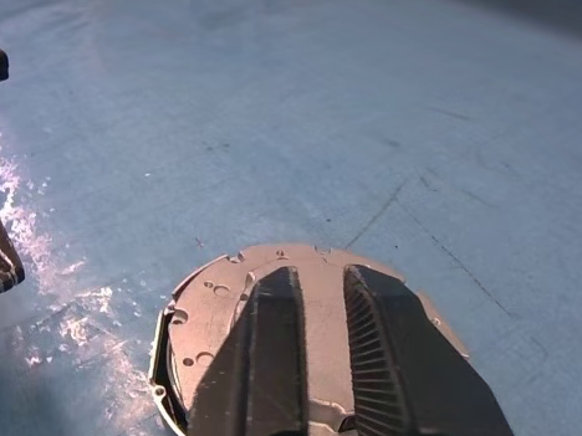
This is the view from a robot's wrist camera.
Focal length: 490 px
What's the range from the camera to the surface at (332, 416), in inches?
4.5
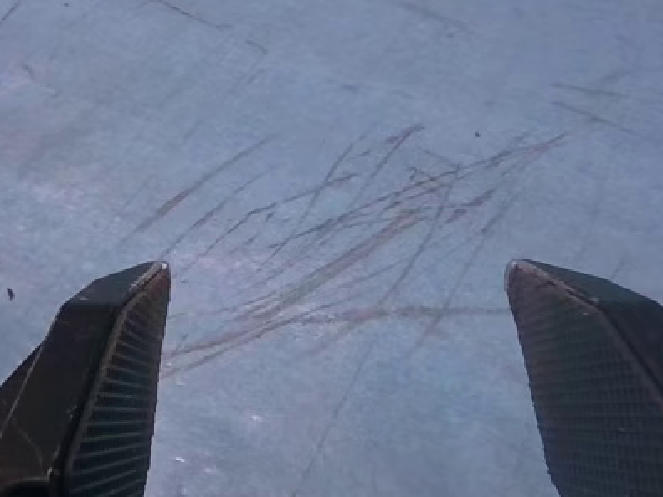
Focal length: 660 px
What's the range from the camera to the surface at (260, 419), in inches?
5.7
